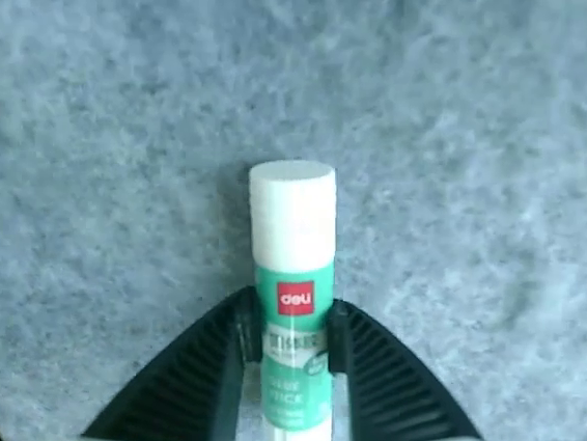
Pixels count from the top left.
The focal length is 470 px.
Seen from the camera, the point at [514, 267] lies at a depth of 125 millimeters.
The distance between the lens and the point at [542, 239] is 122 millimeters.
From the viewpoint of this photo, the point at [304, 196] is 100 millimeters away.
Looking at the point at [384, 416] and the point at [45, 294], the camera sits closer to the point at [384, 416].
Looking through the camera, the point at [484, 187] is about 118 millimeters away.
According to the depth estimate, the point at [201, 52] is 109 millimeters from the camera.
